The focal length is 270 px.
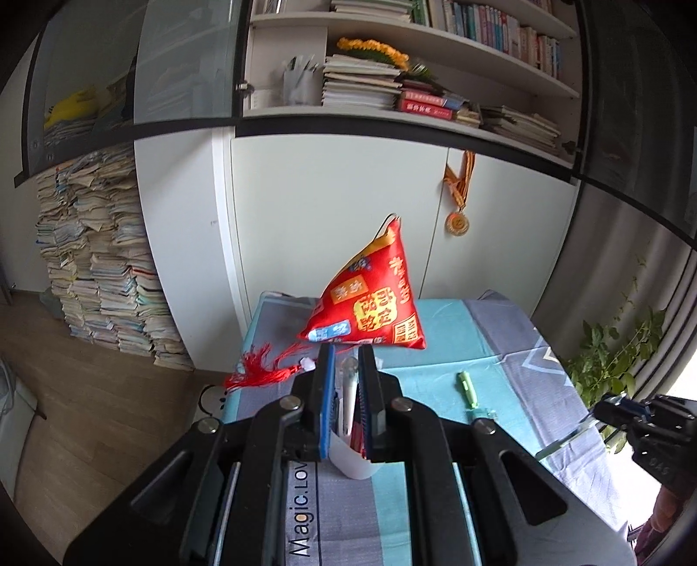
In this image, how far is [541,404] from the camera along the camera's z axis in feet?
1.064

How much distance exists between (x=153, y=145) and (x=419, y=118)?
63.6cm

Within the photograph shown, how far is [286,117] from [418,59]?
438 mm

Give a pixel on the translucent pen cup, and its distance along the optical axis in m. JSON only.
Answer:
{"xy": [353, 461], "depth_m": 0.219}

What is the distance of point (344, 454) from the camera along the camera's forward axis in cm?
21.9

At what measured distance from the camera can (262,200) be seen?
0.610 meters

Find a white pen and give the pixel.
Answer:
[348,400]

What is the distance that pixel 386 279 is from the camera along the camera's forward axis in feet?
1.221

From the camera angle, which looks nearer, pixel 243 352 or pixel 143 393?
pixel 243 352

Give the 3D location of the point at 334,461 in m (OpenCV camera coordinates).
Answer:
(-0.018, 0.198, 0.252)

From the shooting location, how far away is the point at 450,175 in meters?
0.599

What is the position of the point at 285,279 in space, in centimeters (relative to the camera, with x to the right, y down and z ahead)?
(-18.3, -1.4, 73.8)

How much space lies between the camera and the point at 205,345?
783 mm

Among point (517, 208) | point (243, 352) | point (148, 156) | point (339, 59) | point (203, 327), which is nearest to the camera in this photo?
point (243, 352)

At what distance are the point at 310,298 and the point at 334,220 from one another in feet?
0.744

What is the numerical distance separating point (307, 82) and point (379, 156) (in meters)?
0.259

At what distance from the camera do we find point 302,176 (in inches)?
23.14

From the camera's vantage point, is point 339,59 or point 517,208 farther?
point 517,208

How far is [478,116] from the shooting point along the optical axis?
591mm
